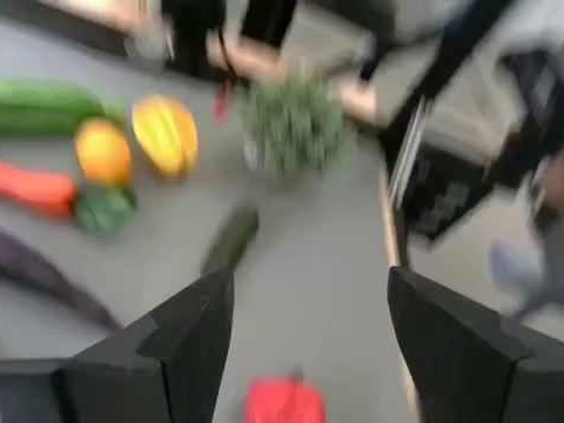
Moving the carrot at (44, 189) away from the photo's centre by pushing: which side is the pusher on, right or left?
Right.
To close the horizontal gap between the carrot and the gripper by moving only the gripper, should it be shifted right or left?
Left.
